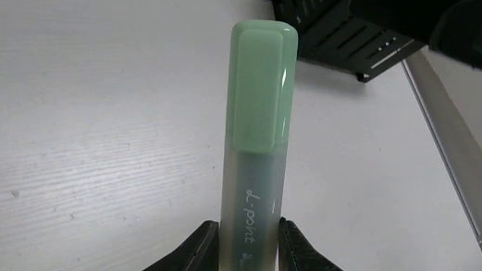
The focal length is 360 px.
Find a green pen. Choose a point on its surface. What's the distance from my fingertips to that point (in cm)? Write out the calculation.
Where the fingertips would meet: at (248, 227), depth ≈ 14.9 cm
Green pen: at (263, 44), depth ≈ 11.9 cm
Ahead = object depth - fingertip depth = 11.9 - 14.9 = -3.0 cm
Right of the fingertips ≈ 0.6 cm
Down from the fingertips ≈ -6.4 cm
Straight-line distance = sqrt(ahead^2 + right^2 + down^2) = sqrt((-3.0)^2 + 0.6^2 + (-6.4)^2) = 7.1 cm
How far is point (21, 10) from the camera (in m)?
0.299
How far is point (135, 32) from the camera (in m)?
0.357
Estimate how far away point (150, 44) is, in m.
0.363
